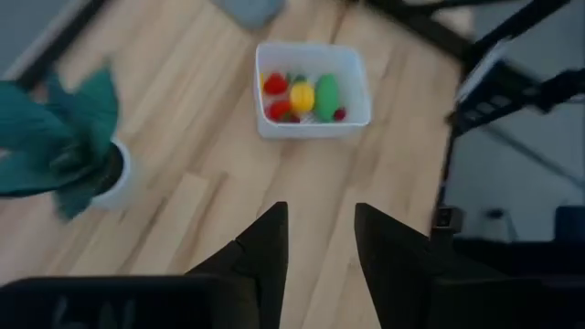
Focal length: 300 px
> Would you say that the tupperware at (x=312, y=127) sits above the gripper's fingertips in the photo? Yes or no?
yes
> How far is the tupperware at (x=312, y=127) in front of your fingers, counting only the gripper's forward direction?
15.3 inches
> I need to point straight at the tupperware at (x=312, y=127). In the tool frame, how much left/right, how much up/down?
right by 0.7 inches, down by 2.0 inches
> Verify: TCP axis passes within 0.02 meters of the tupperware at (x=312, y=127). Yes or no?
no
